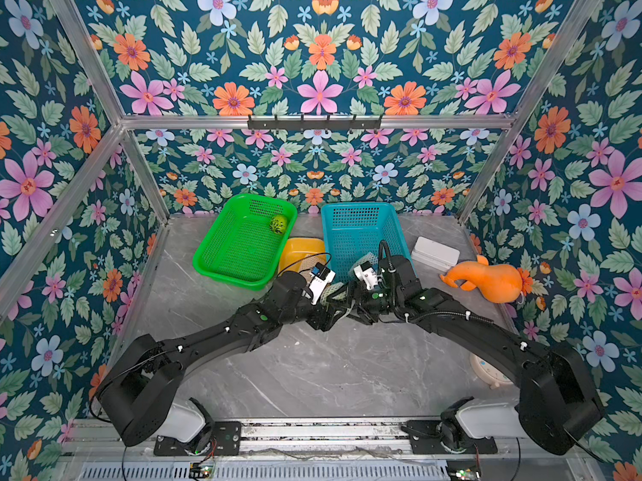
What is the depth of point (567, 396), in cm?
45.2
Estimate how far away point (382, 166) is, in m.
1.10
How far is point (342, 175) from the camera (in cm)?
113.0
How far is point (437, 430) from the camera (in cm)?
75.7
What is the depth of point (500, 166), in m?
1.05
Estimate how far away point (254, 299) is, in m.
0.68
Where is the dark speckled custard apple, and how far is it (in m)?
(278, 224), 1.111 m
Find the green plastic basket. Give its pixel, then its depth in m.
(241, 249), 1.117 m
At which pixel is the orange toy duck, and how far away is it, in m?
(494, 283), 0.938 m
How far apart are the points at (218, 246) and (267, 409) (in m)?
0.55
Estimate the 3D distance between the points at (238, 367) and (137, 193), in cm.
68.8
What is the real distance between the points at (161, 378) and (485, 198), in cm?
117.5
